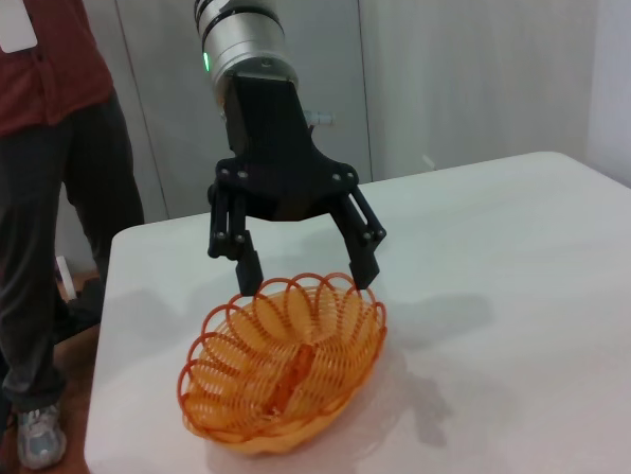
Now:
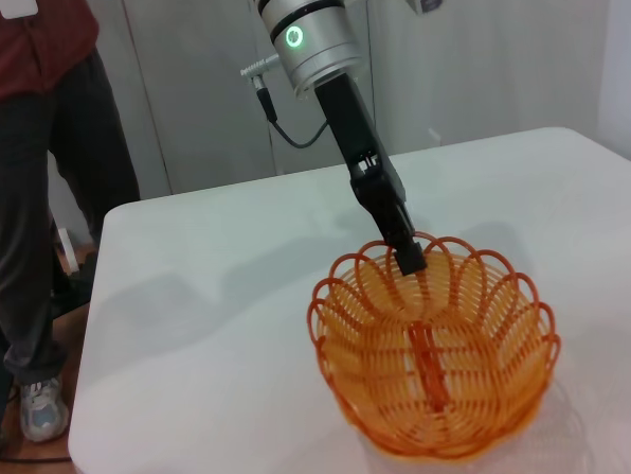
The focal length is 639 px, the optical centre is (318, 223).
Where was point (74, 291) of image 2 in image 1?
[72, 318]
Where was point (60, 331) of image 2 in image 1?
[59, 357]
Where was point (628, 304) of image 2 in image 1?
[618, 315]
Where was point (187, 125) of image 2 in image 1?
[186, 153]
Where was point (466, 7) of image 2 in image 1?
[458, 39]
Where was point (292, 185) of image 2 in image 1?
hidden
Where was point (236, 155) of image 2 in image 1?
hidden
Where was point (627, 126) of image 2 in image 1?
[614, 149]
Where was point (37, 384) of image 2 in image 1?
[35, 411]
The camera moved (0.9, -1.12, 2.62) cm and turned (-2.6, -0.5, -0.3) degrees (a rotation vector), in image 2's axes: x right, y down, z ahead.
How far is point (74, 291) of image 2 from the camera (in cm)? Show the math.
Same point in image 1: (72, 318)
Lens distortion: small
With the camera's turn undone = (72, 318) rotated by (2.6, 0.5, 0.3) degrees = (79, 287)
Shift in x = 79 - 74 = 5 px, too small to triangulate
Depth ≈ 203.9 cm
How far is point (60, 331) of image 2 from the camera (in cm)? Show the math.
Same point in image 1: (59, 357)
Lens distortion: small
With the camera's turn undone = (59, 357) rotated by (2.6, 0.5, 0.3) degrees = (67, 325)
Shift in x = 67 - 60 = 7 px, too small to triangulate
Depth ≈ 198.5 cm
